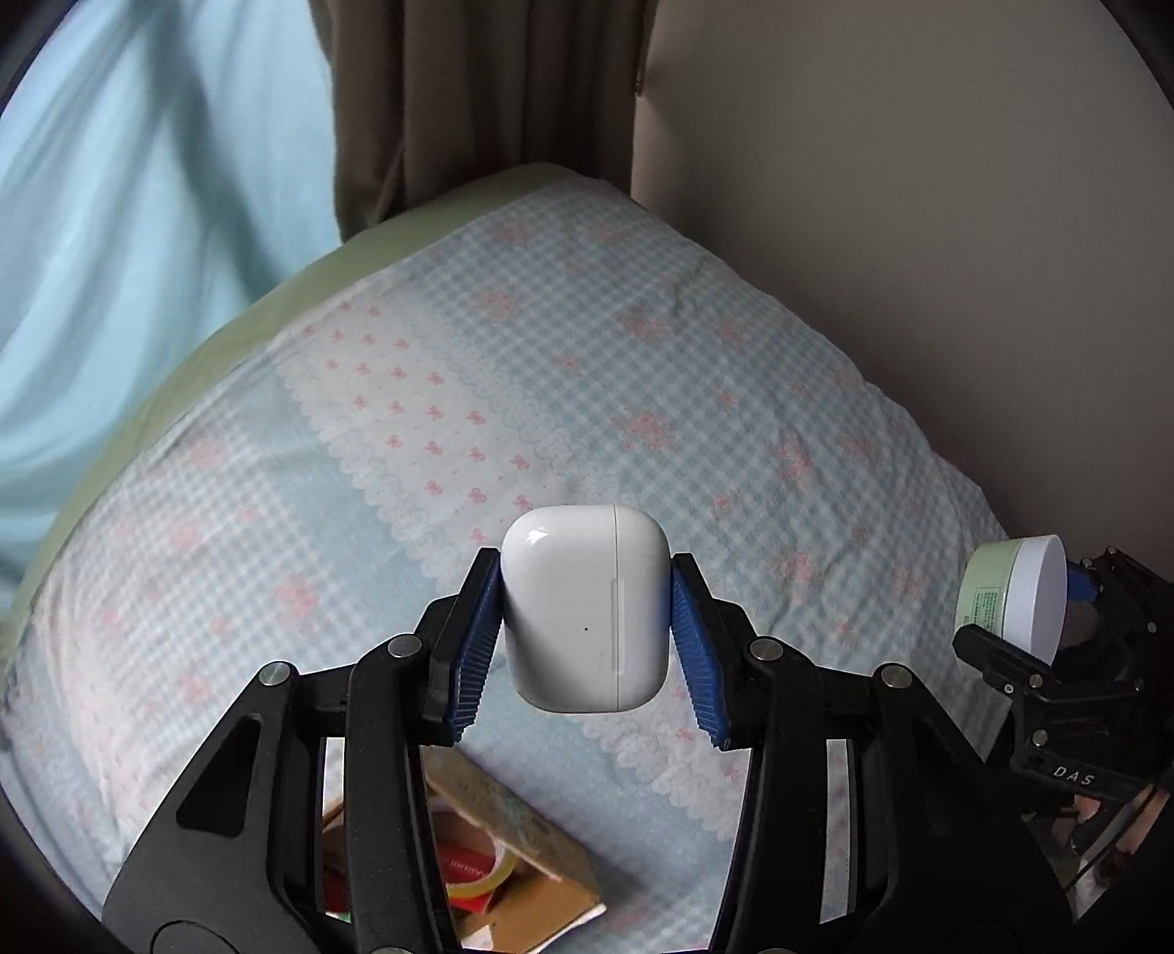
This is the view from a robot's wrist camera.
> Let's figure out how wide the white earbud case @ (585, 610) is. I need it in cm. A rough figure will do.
4
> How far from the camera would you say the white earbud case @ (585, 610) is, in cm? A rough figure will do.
10
